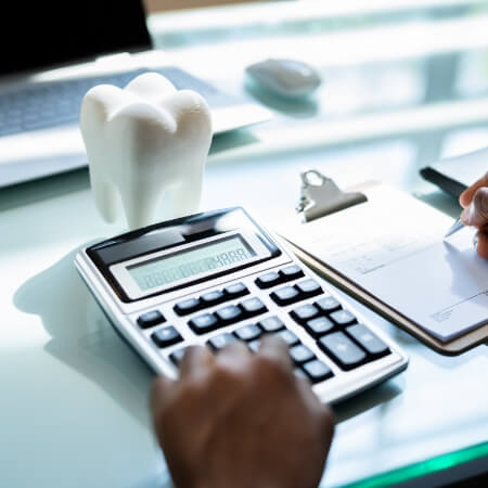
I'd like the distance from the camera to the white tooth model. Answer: Looking through the camera, the white tooth model is about 68.7 cm away.
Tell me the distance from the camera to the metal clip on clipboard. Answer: In this image, the depth of the metal clip on clipboard is roughly 79.5 cm.
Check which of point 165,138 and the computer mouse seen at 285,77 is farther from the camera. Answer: Out of point 165,138 and the computer mouse seen at 285,77, the one further from the camera is the computer mouse seen at 285,77.
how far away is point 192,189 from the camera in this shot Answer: Judging by eye, point 192,189 is 74.6 cm from the camera.
